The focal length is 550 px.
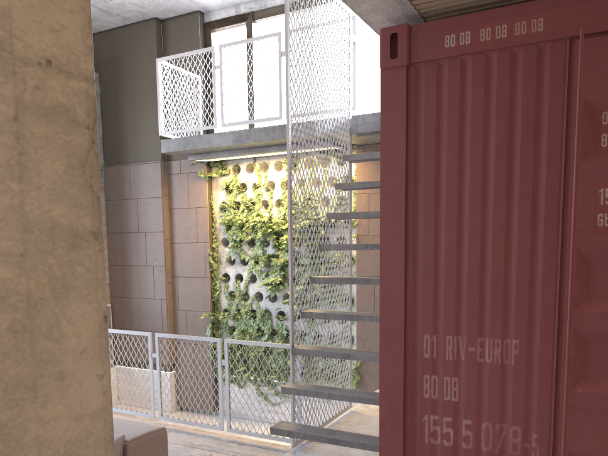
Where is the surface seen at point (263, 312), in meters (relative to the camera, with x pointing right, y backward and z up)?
(-0.57, -7.59, -1.17)

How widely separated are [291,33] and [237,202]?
137 inches

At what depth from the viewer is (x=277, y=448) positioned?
4.95 meters

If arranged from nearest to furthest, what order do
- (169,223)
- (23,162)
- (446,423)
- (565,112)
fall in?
(23,162) → (565,112) → (446,423) → (169,223)

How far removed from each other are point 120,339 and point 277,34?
16.9ft

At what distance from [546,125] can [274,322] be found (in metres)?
5.14

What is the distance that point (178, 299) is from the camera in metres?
8.20

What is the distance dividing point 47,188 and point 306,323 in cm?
395

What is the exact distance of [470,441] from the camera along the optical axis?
10.5 ft

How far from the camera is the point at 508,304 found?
10.3ft

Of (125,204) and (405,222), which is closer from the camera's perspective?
(405,222)

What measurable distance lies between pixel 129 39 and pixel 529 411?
301 inches

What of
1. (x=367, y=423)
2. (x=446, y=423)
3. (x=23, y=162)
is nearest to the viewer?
(x=23, y=162)

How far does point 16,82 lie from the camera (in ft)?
3.49

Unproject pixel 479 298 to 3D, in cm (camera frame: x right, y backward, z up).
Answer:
(103, -322, -41)

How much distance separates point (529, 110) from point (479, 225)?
663 millimetres

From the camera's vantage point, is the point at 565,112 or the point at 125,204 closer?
the point at 565,112

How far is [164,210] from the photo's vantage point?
26.9ft

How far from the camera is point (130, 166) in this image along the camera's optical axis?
847 centimetres

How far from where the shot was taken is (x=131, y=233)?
8.47 m

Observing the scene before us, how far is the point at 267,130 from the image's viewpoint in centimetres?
650

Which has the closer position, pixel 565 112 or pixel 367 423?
pixel 565 112

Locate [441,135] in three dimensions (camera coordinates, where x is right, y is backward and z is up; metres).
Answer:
(0.81, -3.36, 0.54)
